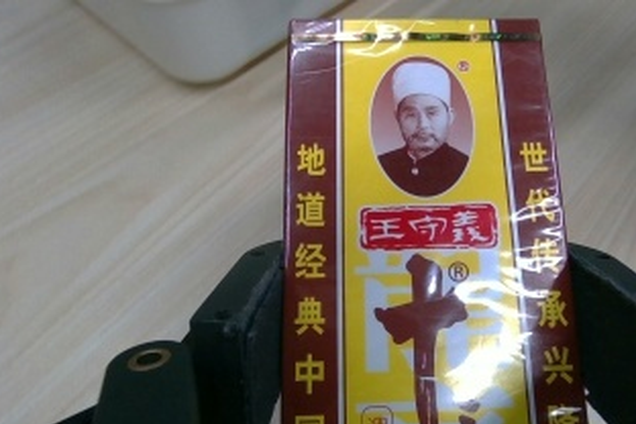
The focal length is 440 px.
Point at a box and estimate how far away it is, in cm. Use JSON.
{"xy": [435, 402], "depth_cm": 7.2}
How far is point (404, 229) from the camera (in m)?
0.08
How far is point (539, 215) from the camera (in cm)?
8.2
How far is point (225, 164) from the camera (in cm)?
19.0
